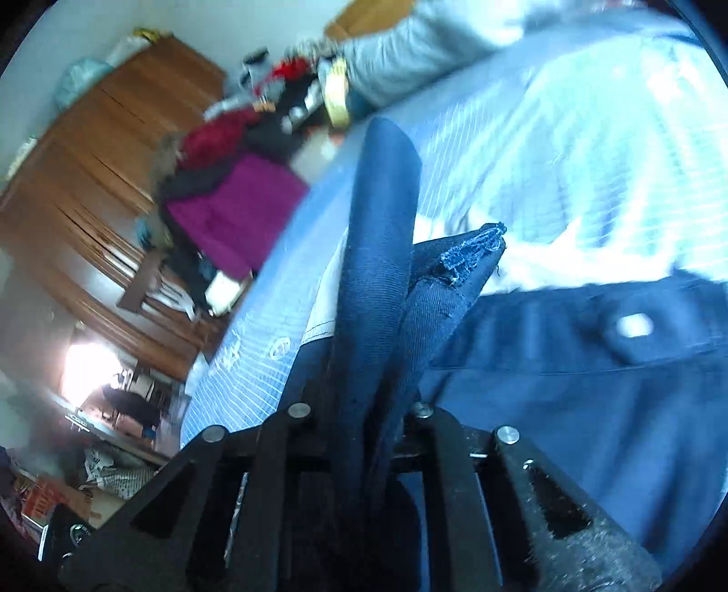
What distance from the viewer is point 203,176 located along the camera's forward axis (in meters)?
0.983

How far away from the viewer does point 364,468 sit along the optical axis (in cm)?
6.9

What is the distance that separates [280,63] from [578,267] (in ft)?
6.488

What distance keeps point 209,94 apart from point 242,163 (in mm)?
1083

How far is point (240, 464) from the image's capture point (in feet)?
0.204

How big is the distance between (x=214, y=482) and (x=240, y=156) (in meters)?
1.328

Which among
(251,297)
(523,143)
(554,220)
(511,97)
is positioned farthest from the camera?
(251,297)

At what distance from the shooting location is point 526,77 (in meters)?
0.359

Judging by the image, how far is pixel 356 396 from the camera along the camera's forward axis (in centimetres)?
8.1

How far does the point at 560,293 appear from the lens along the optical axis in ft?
0.526

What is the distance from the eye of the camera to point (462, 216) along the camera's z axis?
294mm

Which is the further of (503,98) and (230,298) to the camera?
(230,298)

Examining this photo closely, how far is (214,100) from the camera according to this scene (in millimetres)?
1485

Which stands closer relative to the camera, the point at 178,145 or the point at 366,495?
the point at 366,495

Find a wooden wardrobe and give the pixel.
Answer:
[104, 150]

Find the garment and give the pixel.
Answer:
[591, 401]

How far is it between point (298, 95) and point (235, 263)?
3.106 ft

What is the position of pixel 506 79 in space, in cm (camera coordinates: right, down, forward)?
(31.4, -44.7, 41.4)

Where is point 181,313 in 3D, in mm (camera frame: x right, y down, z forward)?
(-1000, 144, 1331)
